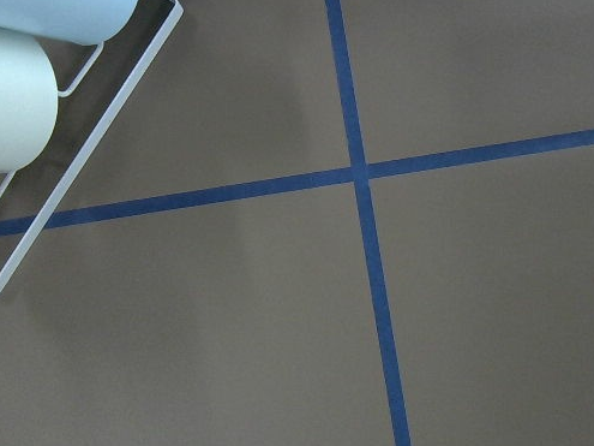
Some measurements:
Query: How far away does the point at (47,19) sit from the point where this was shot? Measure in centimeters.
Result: 25.5 centimetres
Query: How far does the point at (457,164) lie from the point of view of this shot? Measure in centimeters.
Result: 35.8 centimetres
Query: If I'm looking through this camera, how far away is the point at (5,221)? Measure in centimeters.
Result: 36.8 centimetres
